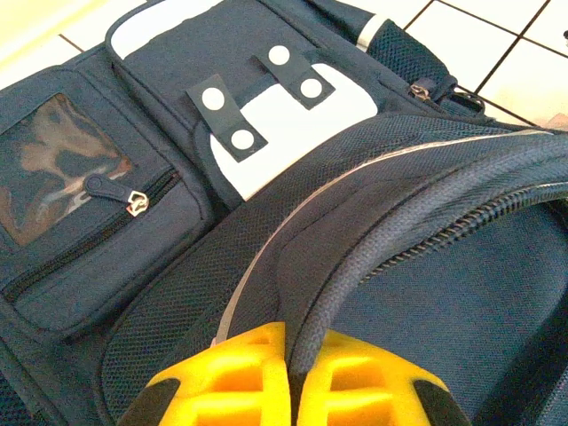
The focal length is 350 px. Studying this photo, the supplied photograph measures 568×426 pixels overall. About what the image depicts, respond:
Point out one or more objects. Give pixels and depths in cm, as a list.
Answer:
- small zipped pocket (98, 231): 20.3 cm

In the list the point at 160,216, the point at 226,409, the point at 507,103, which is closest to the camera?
the point at 226,409

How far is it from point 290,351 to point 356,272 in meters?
0.021

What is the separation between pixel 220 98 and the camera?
234 millimetres

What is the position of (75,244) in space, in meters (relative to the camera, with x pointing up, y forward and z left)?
(-0.017, 0.201, 0.119)

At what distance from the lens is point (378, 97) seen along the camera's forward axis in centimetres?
23.9

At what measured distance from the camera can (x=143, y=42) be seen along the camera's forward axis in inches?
9.91

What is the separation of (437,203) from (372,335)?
0.090 metres

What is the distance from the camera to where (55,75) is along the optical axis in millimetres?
241

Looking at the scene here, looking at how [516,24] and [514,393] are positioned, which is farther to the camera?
[516,24]

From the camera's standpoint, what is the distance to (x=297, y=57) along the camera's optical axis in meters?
0.249

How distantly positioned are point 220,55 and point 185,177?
3.77 inches

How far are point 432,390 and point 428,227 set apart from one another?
35 millimetres

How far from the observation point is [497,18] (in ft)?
1.239

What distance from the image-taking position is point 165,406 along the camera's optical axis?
5.7 centimetres

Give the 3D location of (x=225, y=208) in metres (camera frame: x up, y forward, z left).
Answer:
(0.004, 0.215, 0.034)

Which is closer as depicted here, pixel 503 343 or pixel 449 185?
pixel 449 185

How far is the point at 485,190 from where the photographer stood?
0.081 metres
